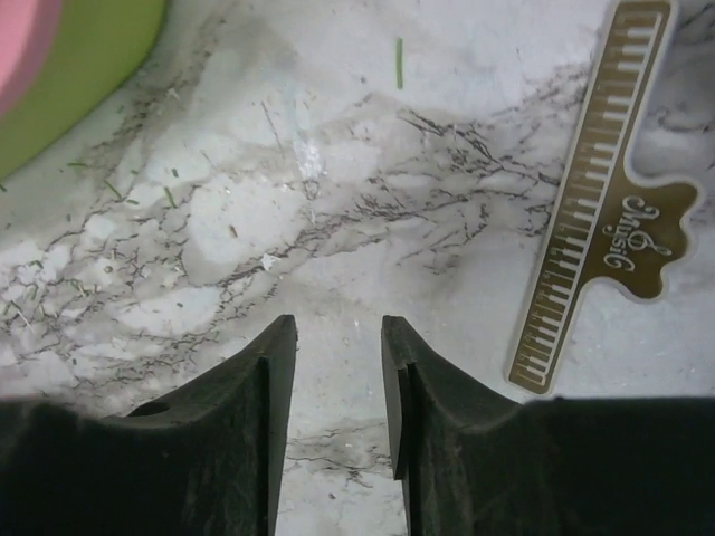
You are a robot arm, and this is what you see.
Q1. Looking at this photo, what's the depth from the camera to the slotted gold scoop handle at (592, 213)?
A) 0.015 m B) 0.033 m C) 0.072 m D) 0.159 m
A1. D) 0.159 m

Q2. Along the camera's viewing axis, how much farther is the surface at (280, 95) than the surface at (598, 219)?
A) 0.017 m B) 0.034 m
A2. B) 0.034 m

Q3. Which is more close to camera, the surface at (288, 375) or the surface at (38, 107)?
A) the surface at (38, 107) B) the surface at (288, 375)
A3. B) the surface at (288, 375)

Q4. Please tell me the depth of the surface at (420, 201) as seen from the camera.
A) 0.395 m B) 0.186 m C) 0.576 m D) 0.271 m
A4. B) 0.186 m

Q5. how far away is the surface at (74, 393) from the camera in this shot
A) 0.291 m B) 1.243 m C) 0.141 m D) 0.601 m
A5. A) 0.291 m

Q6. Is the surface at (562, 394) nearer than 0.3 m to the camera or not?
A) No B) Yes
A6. B) Yes

